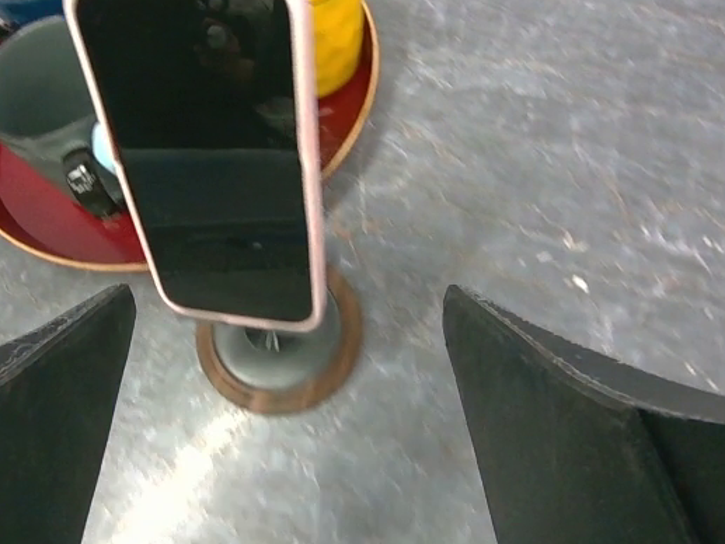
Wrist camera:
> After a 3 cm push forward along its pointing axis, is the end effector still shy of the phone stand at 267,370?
yes
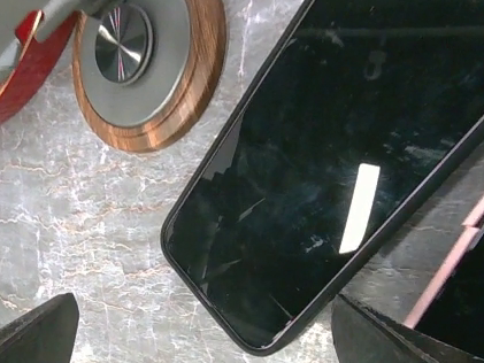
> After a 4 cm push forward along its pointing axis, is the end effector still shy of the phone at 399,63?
yes
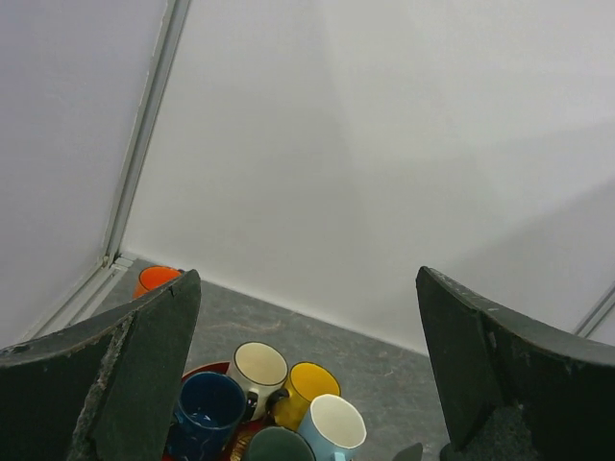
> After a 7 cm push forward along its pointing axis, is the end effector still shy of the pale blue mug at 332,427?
no
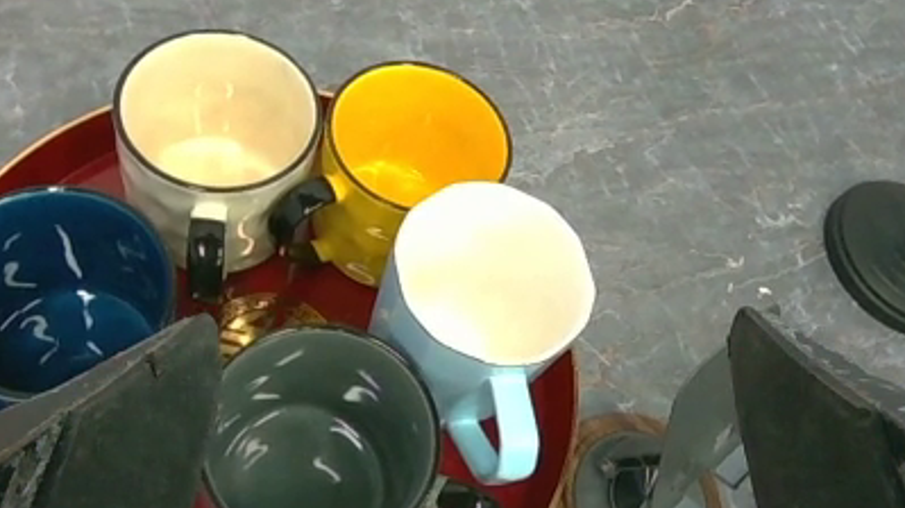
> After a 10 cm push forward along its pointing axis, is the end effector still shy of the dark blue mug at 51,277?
yes
